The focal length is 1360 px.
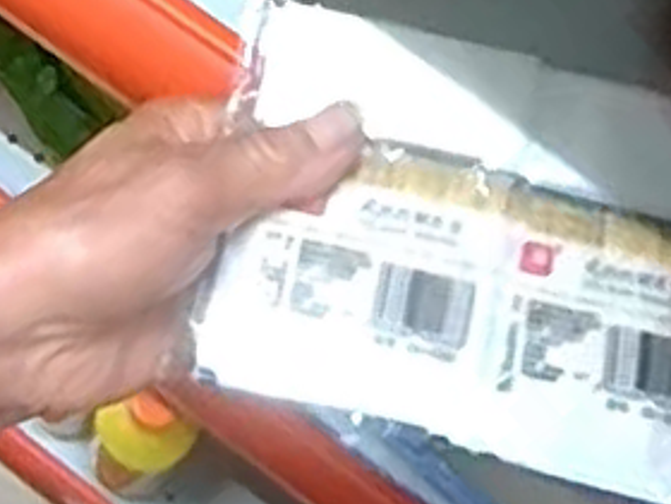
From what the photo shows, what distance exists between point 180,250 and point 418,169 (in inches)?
2.76

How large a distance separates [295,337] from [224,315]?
19 mm

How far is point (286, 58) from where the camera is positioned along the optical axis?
36.7 cm

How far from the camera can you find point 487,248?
36.4 cm

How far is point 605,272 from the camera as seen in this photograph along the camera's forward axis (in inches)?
14.60

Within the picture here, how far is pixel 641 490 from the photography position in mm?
361

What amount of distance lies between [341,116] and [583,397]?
92 millimetres

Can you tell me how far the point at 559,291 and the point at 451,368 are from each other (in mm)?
35

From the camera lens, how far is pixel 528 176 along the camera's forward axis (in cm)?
37.4

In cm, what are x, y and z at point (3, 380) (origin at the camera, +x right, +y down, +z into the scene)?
(-8.2, 3.2, 33.5)

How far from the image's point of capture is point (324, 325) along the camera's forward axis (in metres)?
0.355

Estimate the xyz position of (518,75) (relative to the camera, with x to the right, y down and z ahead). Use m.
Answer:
(0.048, -0.048, 0.380)

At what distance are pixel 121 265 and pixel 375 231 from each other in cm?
7.0

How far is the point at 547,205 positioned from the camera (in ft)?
1.229

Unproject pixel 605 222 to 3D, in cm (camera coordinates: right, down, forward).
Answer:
(6.9, -0.8, 37.5)

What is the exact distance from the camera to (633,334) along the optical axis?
1.209 ft

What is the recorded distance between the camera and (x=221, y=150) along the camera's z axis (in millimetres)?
343

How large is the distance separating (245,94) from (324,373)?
7.6cm
